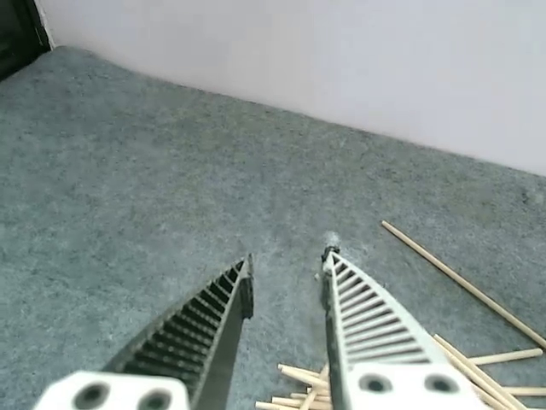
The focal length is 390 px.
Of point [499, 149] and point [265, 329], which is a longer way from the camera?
Point [499, 149]
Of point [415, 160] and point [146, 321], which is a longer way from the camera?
Point [415, 160]
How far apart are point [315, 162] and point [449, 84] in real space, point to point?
17 centimetres
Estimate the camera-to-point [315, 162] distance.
43 centimetres
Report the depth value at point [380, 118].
49 centimetres
